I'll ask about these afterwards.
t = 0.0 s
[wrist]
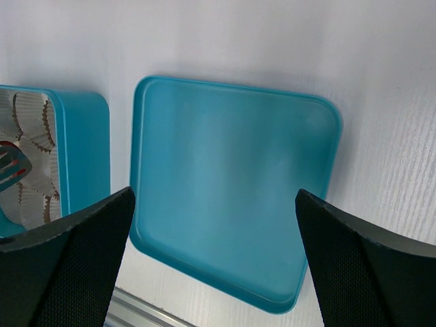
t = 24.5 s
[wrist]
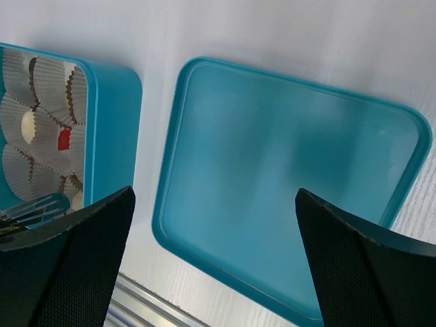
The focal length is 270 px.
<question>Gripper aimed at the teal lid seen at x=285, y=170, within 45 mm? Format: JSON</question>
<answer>{"estimate": false}</answer>
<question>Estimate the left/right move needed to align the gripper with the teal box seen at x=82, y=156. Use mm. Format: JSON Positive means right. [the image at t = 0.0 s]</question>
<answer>{"right_mm": -134}</answer>
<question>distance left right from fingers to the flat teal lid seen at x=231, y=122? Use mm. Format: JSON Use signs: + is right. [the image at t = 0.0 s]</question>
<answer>{"right_mm": 13}</answer>
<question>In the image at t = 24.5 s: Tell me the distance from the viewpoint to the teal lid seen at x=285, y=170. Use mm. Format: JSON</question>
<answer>{"estimate_mm": 209}</answer>
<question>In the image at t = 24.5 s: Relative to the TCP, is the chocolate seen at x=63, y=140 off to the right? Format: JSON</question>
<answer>{"estimate": false}</answer>
